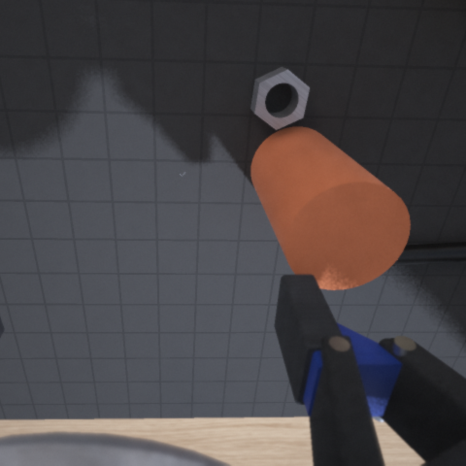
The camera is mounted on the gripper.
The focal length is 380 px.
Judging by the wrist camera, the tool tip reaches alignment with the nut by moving up.
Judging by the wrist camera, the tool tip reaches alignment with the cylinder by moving up.
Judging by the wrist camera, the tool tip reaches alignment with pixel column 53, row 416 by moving down.
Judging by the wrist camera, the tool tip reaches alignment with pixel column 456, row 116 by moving up.
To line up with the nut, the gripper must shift right.
